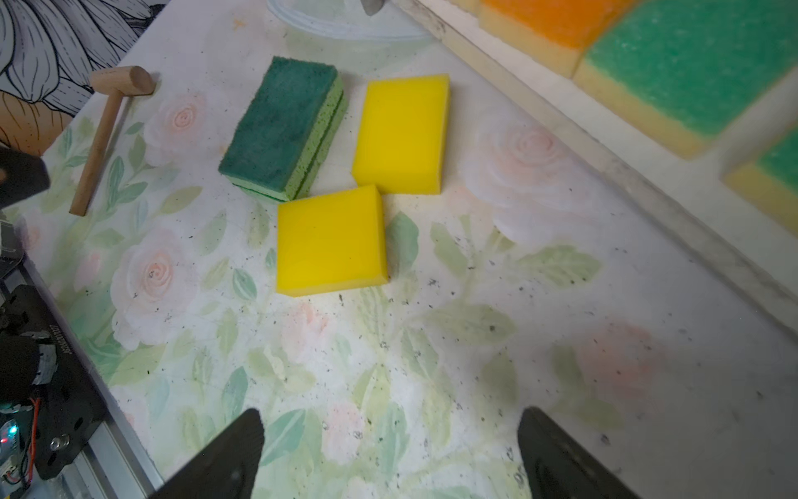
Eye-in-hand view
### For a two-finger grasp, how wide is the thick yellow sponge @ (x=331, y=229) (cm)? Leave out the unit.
8.8

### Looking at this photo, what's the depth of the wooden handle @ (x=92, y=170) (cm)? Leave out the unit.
33.2

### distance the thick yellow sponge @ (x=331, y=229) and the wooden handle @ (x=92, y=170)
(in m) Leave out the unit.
0.337

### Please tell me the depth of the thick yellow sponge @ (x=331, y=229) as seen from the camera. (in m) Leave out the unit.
0.221

